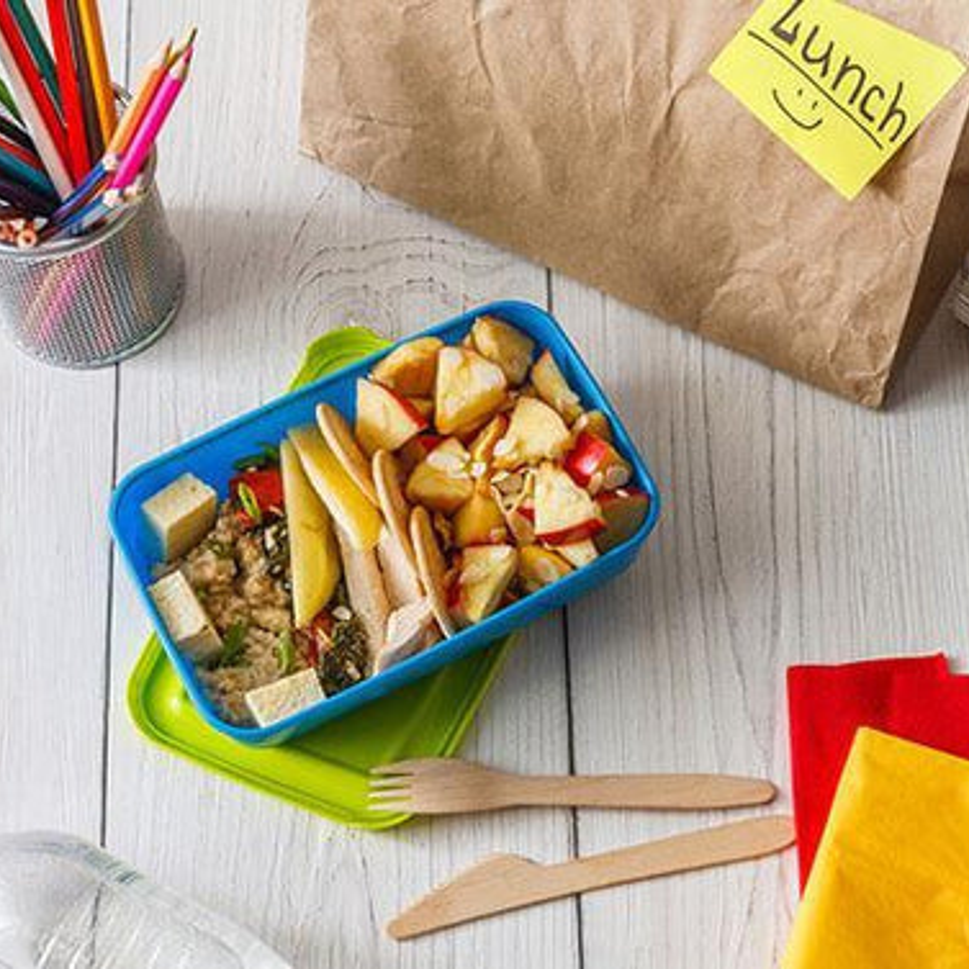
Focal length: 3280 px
How far does the wooden fork lie from the point of view of this shot?
1.32 metres

Looking at this photo, what's the depth of the plastic lunch box?
1.34 metres

So how far away from us is pixel column 217, row 497 in this picture?
1.33 metres

How much is the distance from the wooden fork near column 551, row 790 to the plastic lunch box near column 340, row 397?
0.18 metres

